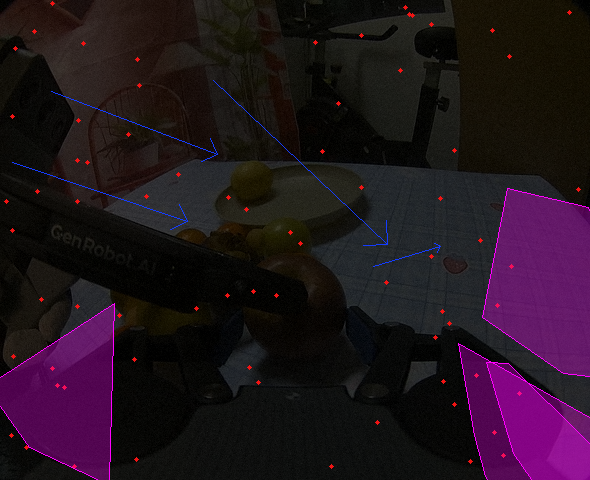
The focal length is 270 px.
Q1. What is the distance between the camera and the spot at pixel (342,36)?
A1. Approx. 103.5 centimetres.

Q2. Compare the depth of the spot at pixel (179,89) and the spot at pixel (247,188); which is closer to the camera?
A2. The spot at pixel (247,188).

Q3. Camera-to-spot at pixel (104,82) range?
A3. Approx. 67.6 centimetres.

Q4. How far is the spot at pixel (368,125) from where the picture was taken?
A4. Approx. 104.5 centimetres.

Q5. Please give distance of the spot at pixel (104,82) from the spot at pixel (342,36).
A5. Approx. 106.4 centimetres.

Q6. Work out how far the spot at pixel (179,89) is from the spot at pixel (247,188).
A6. Approx. 80.8 centimetres.

